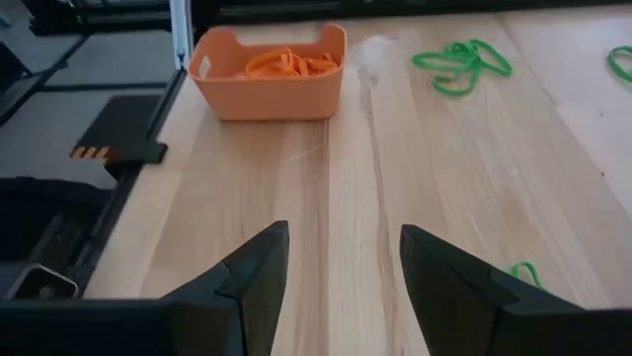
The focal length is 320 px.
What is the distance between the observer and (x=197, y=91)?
0.386 meters

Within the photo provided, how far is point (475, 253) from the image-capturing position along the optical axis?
0.775 feet

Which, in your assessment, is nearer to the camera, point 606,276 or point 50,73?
point 606,276

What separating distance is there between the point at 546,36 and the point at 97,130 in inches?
71.14

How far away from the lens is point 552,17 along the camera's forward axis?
438mm

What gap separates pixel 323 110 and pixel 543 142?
211mm

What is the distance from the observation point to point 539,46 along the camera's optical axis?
1.301 ft

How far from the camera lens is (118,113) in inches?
64.65

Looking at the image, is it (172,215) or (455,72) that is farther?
(455,72)

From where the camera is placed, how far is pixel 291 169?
0.299 meters

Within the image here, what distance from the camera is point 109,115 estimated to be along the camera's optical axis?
5.368ft

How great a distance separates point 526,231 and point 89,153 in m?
1.732

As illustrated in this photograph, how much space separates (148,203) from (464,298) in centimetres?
28.4

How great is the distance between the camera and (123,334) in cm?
3.6

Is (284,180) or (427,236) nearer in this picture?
(427,236)

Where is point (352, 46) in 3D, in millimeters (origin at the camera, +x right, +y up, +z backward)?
(47, 176, -426)

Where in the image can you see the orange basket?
[268, 71]

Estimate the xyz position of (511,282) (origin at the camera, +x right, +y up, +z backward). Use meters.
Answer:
(0.041, -0.022, -0.067)
